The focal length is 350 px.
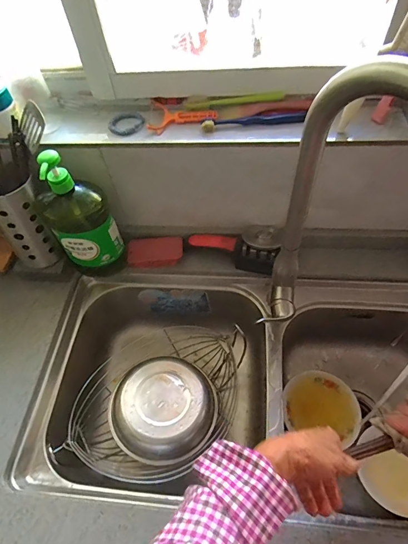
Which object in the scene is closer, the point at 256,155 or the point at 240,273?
the point at 256,155

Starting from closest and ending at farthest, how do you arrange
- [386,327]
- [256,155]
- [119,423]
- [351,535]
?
[351,535] < [256,155] < [119,423] < [386,327]

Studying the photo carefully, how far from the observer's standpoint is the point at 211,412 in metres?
0.68

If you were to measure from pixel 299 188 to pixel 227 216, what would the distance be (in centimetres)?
26.0

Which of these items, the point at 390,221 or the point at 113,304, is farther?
the point at 113,304

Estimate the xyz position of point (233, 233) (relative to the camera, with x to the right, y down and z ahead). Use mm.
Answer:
(61, -79, 723)

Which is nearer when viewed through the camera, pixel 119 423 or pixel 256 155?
pixel 256 155

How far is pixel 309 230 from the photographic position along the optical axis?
69.7cm

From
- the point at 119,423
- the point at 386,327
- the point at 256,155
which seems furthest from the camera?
the point at 386,327

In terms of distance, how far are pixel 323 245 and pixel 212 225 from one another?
8.93 inches

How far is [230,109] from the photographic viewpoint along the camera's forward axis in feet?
1.98

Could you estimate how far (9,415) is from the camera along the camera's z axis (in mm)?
597

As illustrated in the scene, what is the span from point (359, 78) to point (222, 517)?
38.6 cm

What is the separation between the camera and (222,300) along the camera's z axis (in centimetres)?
82.8

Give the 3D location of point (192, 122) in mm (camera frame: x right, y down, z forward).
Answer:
(-20, -251, 595)

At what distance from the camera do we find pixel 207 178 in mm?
631

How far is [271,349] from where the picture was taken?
66.2 cm

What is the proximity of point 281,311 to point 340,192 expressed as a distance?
0.22 meters

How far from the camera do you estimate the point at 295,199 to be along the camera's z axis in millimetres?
469

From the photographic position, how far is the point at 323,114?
0.35 metres

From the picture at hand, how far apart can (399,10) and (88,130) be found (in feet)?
1.71

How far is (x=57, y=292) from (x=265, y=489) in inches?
21.36

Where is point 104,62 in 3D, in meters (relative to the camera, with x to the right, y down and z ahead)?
(-0.160, -0.335, 0.569)
